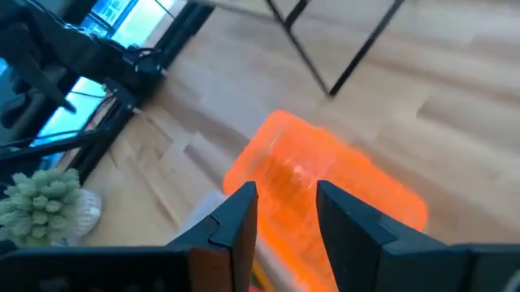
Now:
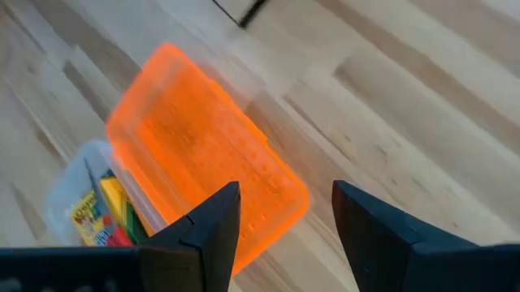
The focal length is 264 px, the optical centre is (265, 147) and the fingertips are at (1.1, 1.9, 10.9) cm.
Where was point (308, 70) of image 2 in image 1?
[393, 114]
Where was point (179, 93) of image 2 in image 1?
[286, 147]
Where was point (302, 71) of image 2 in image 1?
[388, 117]
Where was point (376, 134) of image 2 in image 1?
[471, 154]
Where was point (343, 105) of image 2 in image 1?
[431, 136]
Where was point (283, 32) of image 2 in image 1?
[366, 92]
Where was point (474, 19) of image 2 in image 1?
out of view
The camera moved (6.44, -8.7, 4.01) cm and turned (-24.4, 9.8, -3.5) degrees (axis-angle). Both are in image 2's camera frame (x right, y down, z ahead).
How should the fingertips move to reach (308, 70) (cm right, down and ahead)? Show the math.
Same point in image 1: (393, 114)
Lens distortion: small
Without the rotation = (393, 114) rotated by (24.4, -9.8, 3.5) degrees = (360, 0)
Shift in y = 0 - 70 = -70 px
Pixels from centre = 0 - 147 = -147 px
Depth = (focal length × move down - pixels from centre × move ahead) / shift = (264 × (-8.7) - (-147) × 4.01) / (-70) = (-2296.8 - (-589.47)) / (-70) = -1707.33 / (-70) = 24.4 cm
Right of the camera = (x - centre x) × depth / focal length = (308 - 265) × 24.4 / 264 = 4.0 cm
Down from the camera = (y - centre y) × depth / focal length = (70 - 147) × 24.4 / 264 = -7.1 cm
Offset = (right, down, depth) - fingertips = (4.0, -7.1, 24.4) - (1.1, 1.9, 10.9) = (2.9, -9.0, 13.5) cm
Is that point where the fingertips would close? no
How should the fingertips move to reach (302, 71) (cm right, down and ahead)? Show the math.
Same point in image 1: (388, 117)
Lens distortion: small
Without the rotation = (388, 117) rotated by (24.4, -9.8, 3.5) degrees = (355, 3)
Shift in y = 3 - 71 = -68 px
Pixels from centre = 3 - 147 = -144 px
Depth = (focal length × move down - pixels from centre × move ahead) / shift = (264 × (-8.7) - (-144) × 4.01) / (-68) = (-2296.8 - (-577.44)) / (-68) = -1719.36 / (-68) = 25.3 cm
Right of the camera = (x - centre x) × depth / focal length = (302 - 265) × 25.3 / 264 = 3.5 cm
Down from the camera = (y - centre y) × depth / focal length = (71 - 147) × 25.3 / 264 = -7.3 cm
Offset = (right, down, depth) - fingertips = (3.5, -7.3, 25.3) - (1.1, 1.9, 10.9) = (2.4, -9.2, 14.4) cm
Is that point where the fingertips would close? no
